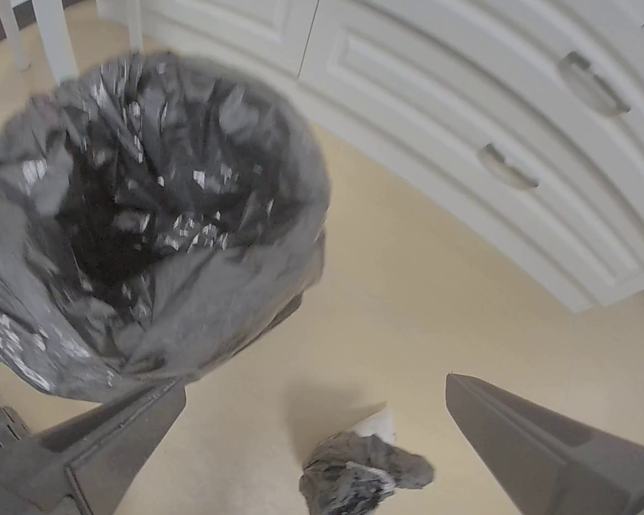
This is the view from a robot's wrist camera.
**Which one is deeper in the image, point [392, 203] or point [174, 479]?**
Point [392, 203]

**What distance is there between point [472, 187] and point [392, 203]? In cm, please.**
~14.8 centimeters

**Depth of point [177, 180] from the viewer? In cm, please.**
~22.9 centimeters

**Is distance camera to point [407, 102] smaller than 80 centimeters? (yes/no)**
Yes

